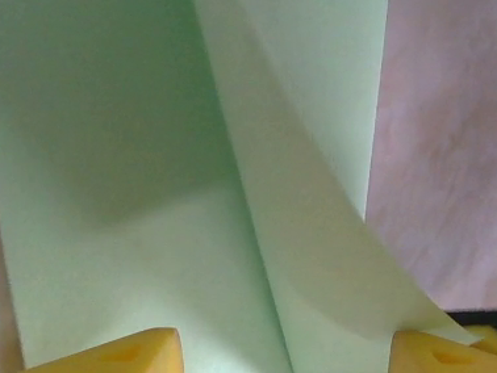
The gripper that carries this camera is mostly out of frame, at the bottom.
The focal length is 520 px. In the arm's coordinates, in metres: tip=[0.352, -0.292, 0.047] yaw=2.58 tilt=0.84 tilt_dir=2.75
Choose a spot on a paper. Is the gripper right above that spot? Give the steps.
Paper: at (125, 212)
Where the gripper would land: (185, 294)
Offset right in the picture ≈ -0.012 m
Offset up in the picture ≈ 0.023 m
Picture right, in the arm's axes = (cos(yaw), sin(yaw)) = (cos(2.58), sin(2.58)) = (-0.846, 0.533)
Picture up, in the arm's axes = (-sin(yaw), cos(yaw)) = (-0.533, -0.846)
Move = offset right * picture right + offset up * picture up = -0.012 * (-0.846, 0.533) + 0.023 * (-0.533, -0.846) = (-0.002, -0.026) m
New position = tip + move = (0.352, -0.292) + (-0.002, -0.026) = (0.350, -0.318) m
Length of the move = sqrt((-0.002)^2 + (-0.026)^2) = 0.026 m
Lined up (within 0.02 m)? 0.026 >= 0.02, so no
